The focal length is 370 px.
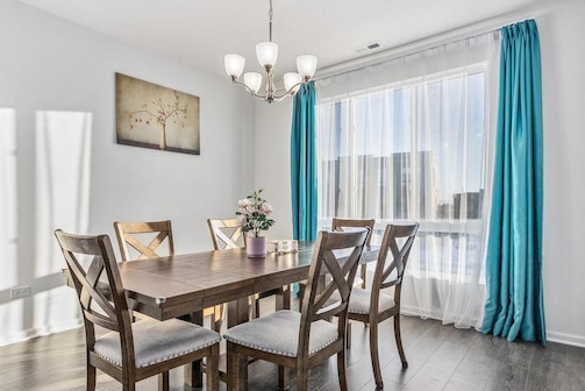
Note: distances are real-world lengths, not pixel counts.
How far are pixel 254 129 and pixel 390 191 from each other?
222 centimetres

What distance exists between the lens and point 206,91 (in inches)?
179

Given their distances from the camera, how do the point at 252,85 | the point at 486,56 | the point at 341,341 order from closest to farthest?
the point at 341,341 < the point at 252,85 < the point at 486,56

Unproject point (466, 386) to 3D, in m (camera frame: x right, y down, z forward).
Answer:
(1.04, 1.15, 2.22)

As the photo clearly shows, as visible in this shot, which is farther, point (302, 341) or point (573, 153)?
point (573, 153)

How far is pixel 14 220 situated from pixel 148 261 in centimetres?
149

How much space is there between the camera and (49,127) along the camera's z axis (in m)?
3.13

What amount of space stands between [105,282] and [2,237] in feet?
6.23

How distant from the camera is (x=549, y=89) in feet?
10.1

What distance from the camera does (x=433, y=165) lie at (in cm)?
361

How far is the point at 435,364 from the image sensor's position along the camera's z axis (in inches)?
100.0

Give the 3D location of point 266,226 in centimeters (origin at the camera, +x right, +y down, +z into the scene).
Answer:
(-17, 20, 242)

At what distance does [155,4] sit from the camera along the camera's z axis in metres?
3.02

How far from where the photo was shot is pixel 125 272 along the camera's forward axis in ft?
6.20

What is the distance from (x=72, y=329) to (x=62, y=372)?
0.95 metres

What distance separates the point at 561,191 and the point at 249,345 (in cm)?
275

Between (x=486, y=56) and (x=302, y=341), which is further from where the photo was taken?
(x=486, y=56)

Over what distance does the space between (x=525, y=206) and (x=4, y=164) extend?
4147 millimetres

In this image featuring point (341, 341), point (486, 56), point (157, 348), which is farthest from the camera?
point (486, 56)

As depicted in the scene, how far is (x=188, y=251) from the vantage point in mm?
4248

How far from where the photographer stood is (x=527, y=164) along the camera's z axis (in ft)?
10.00

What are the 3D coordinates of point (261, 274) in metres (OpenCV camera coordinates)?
(-0.16, 0.39, 1.82)
